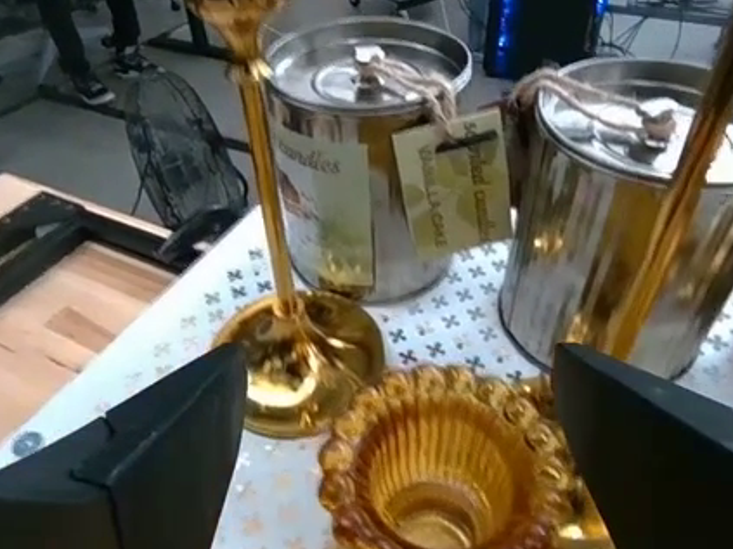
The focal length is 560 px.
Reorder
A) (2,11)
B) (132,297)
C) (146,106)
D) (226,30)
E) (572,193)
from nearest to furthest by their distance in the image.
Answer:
(226,30)
(572,193)
(132,297)
(146,106)
(2,11)

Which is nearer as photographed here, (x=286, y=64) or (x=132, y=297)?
(x=286, y=64)

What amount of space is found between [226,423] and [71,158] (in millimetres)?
2473

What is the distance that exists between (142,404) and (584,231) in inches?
5.20

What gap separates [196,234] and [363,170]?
32.1 cm

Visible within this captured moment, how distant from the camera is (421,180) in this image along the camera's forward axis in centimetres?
18.5

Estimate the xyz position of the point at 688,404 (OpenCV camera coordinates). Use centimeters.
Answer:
(4.4, 1.8, 7.8)

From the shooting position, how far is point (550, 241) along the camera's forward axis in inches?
6.92

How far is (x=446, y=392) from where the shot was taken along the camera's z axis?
0.098 meters

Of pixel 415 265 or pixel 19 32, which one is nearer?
pixel 415 265

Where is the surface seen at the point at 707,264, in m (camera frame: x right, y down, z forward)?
(0.098, -0.003, 0.162)

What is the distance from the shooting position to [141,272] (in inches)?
19.10

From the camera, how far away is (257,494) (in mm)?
174

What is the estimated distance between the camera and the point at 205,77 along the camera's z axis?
269.6 cm

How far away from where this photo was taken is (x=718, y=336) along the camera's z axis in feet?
0.704

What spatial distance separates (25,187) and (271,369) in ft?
1.744

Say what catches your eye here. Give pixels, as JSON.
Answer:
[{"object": "amber glass cup", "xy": [442, 459]}]

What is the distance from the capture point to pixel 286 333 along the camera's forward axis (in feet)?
0.628
